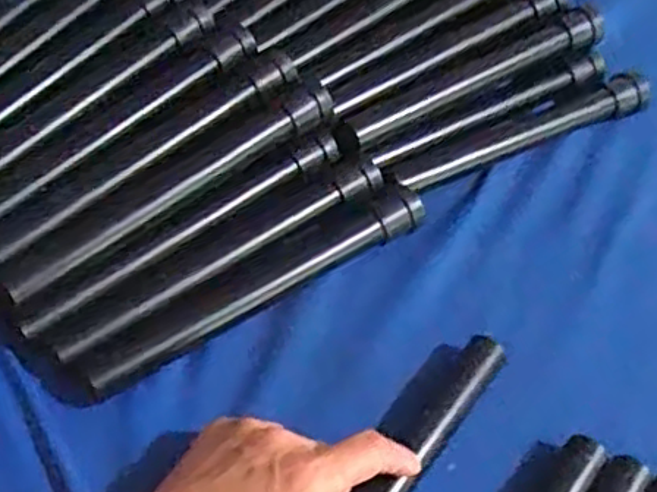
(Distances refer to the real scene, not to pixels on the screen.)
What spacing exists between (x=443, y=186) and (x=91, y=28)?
0.267m

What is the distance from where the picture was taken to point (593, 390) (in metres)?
0.566

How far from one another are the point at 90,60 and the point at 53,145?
0.076m

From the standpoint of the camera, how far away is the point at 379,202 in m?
0.561

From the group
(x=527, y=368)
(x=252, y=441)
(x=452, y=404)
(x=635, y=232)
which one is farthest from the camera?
(x=635, y=232)

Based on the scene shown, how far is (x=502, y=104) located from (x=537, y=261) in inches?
5.09

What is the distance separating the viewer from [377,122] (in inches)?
23.06

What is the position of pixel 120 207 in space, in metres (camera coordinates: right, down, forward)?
(-0.124, -0.023, 0.494)

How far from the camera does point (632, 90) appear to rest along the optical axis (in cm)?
68.8

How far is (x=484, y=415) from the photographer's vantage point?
519 millimetres

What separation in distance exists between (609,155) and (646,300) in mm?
117

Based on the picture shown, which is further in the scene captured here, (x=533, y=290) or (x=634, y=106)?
(x=634, y=106)

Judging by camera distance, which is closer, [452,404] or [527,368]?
[452,404]

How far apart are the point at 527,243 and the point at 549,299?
41 millimetres

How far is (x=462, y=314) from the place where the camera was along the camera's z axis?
567mm

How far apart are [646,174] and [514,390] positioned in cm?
21.9

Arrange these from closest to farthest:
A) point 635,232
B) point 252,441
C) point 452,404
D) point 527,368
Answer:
1. point 252,441
2. point 452,404
3. point 527,368
4. point 635,232

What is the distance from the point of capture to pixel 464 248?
58.0 centimetres

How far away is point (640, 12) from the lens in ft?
2.443

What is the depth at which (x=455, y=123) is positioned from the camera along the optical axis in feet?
2.063

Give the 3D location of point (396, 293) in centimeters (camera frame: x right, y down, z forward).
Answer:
(4.4, 3.1, 55.5)

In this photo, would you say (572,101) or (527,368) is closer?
(527,368)

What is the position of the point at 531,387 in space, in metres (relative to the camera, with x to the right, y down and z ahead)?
(0.129, 0.090, 0.551)
